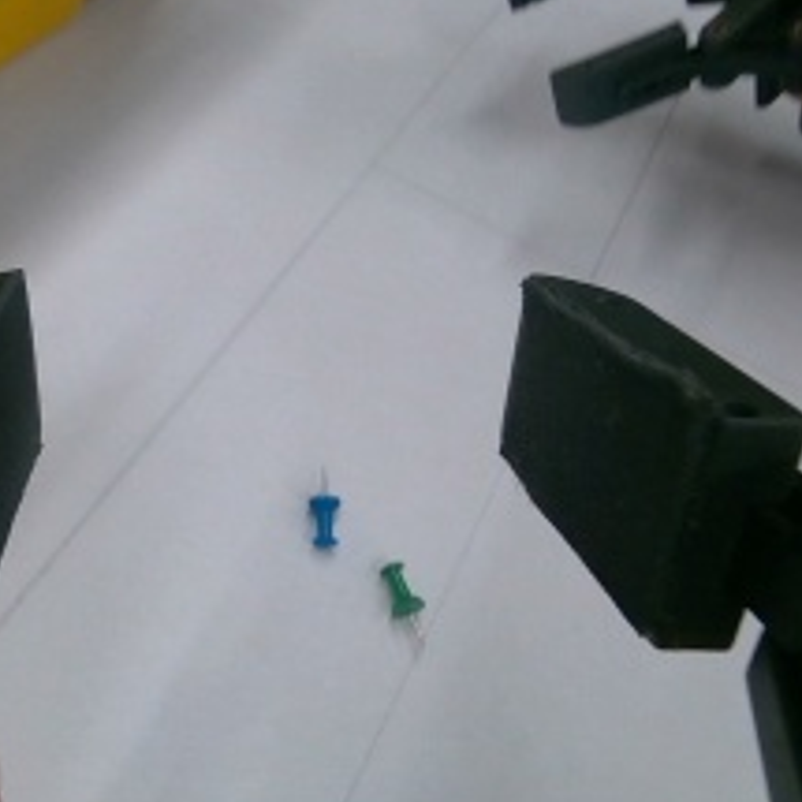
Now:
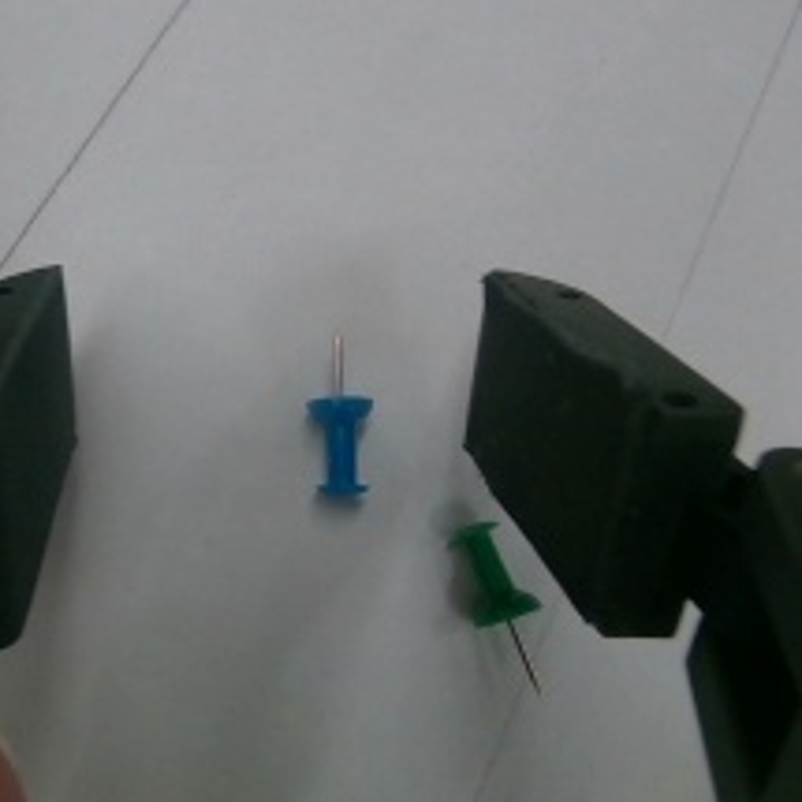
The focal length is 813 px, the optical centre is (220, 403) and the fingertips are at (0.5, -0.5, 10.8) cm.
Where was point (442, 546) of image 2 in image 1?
[375, 578]
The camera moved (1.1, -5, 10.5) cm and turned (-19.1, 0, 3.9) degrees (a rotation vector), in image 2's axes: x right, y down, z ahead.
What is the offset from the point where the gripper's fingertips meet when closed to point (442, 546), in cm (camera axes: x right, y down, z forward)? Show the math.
In image 1: (375, 578)
Lens distortion: small
Corrected for the turn = (375, 578) rotated by (19.1, 0, -3.9) degrees = (375, 293)
Shift in y = 293 − 546 = -253 px
Pixels from centre = 293 − 403 = -110 px
Depth = (focal length × move down − pixels from centre × move ahead) / shift = (813 × (-5) − (-110) × 10.5) / (-253) = (-4065 − (-1155)) / (-253) = -2910 / (-253) = 11.5 cm
Right of the camera = (x − centre x) × depth / focal length = (442 − 220) × 11.5 / 813 = 3.1 cm
Down from the camera = (y − centre y) × depth / focal length = (546 − 403) × 11.5 / 813 = 2.0 cm
From the fingertips = (right, down, depth) − fingertips = (3.1, 2.0, 11.5) − (0.5, -0.5, 10.8) = (2.6, 2.5, 0.7) cm
Between the fingers? no
